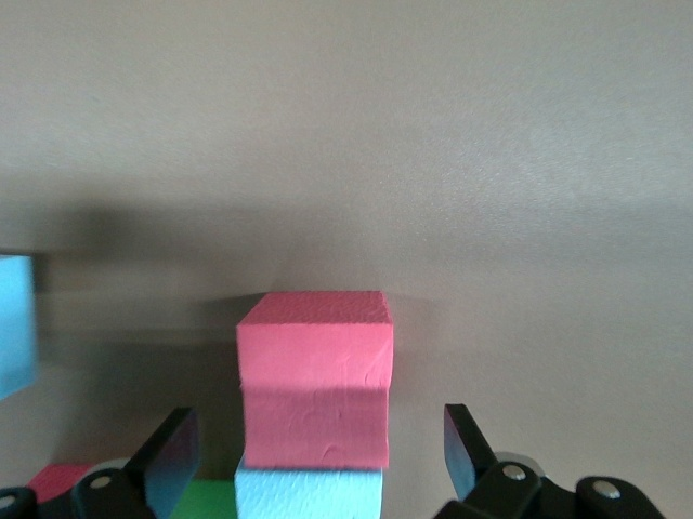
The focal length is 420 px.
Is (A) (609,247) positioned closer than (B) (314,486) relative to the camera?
No

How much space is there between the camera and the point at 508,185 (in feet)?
0.679

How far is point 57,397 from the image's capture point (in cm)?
22.6

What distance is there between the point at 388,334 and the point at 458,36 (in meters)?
0.146

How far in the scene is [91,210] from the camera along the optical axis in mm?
211

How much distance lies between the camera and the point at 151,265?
0.702ft

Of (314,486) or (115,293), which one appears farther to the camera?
(115,293)

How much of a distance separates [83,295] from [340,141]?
0.510 feet

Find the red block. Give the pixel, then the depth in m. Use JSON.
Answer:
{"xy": [314, 372], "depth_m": 0.153}

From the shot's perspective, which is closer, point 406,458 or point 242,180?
point 242,180

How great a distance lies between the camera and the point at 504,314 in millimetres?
216

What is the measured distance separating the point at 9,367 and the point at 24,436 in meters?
0.055

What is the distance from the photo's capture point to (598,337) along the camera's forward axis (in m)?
0.217

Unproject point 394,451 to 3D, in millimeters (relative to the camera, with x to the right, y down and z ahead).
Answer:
(25, 104, 228)

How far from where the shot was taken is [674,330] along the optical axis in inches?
8.53

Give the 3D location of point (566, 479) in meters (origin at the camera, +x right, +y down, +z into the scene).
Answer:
(0.120, 0.121, 0.229)

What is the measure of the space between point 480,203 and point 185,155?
0.486 feet

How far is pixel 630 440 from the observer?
226 millimetres
